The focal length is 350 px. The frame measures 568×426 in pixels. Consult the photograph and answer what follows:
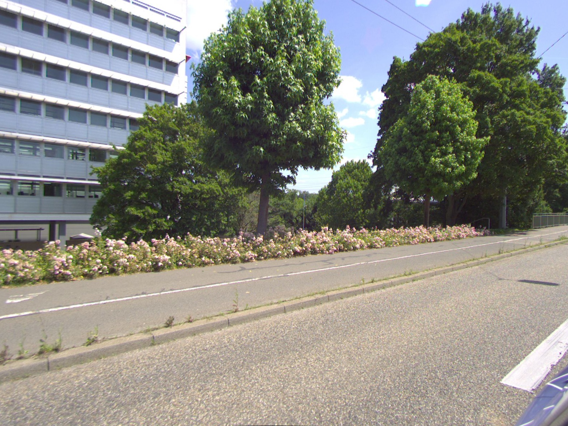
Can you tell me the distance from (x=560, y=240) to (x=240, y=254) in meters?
17.1

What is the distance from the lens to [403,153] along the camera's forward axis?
61.9 ft

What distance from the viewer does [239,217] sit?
2911cm

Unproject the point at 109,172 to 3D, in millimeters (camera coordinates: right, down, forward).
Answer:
(-11348, -2522, 22654)

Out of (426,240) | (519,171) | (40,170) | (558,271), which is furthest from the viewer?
(40,170)

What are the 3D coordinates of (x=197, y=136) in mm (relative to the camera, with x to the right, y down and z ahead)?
(-2729, -2314, 11040)

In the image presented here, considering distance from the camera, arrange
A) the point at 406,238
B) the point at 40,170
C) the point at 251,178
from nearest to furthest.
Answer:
the point at 251,178 → the point at 406,238 → the point at 40,170

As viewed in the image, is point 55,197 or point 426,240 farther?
point 55,197

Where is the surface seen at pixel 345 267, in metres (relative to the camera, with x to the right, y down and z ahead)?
(1.49, 1.25, 8.57)

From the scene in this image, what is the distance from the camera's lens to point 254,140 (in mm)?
9568

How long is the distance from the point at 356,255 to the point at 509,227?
71.6 feet

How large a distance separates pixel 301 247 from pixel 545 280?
5.71 m

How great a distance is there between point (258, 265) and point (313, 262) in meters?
1.50

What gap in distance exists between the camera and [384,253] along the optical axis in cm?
1117

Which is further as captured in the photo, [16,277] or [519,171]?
[519,171]

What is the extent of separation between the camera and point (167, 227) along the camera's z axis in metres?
25.0

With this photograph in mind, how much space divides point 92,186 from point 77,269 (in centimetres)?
3073

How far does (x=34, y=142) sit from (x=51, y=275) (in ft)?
99.9

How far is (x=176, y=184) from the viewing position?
20519mm

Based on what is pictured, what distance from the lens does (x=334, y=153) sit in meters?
10.4

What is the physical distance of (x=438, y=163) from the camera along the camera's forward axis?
720 inches

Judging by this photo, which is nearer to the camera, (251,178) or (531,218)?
(251,178)

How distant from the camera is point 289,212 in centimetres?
6337
